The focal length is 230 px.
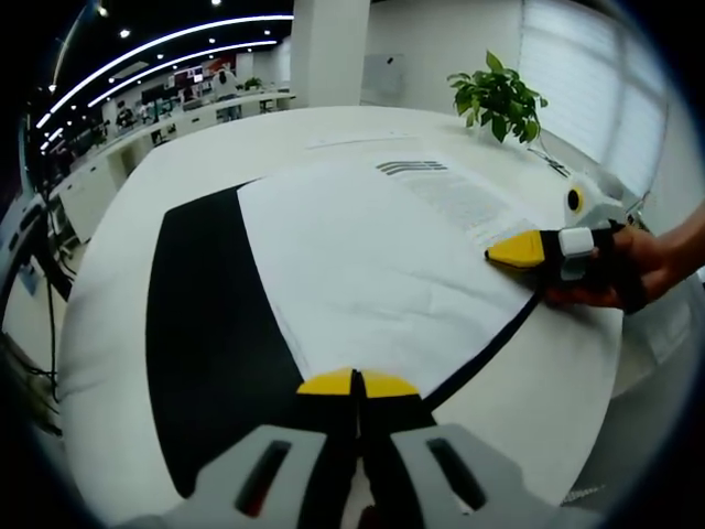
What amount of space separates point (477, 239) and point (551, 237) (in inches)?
3.19

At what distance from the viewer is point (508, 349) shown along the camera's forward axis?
13.4 centimetres

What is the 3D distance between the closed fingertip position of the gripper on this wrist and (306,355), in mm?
34

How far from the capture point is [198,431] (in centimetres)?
8.4

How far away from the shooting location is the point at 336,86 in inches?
86.71

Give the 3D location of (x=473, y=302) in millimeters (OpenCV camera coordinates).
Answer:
(88, 28, 155)

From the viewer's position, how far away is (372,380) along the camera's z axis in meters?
0.096

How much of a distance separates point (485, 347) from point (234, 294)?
184mm

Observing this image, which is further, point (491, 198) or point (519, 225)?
point (491, 198)

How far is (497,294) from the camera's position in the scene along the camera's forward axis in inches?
6.31

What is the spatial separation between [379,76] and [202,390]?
371.3cm

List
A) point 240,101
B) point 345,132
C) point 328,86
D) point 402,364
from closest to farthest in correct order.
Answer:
point 402,364
point 345,132
point 240,101
point 328,86

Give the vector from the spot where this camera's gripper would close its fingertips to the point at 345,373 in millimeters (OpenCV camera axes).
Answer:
(-8, -6, -11)

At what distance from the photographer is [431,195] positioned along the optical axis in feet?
0.865

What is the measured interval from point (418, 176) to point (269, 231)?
0.710 feet

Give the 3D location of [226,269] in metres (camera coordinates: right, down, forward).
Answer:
(-0.107, 0.004, 0.172)

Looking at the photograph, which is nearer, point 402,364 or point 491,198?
point 402,364

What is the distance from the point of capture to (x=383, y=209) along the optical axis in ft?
0.768

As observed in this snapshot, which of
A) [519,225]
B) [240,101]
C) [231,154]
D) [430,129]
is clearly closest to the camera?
[519,225]

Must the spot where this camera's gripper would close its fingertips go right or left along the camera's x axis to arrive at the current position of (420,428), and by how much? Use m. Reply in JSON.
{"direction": "right", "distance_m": 0.018}

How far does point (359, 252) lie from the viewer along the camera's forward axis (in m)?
0.189

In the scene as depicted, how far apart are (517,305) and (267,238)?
222 millimetres

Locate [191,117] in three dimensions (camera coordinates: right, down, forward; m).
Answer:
(-1.445, -1.299, 1.347)

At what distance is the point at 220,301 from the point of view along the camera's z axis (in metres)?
0.150

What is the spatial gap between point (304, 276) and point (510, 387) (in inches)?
6.66

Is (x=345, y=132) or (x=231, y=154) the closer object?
(x=231, y=154)

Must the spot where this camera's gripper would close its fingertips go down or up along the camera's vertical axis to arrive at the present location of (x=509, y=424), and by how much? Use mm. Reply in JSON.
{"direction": "down", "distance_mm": 42}
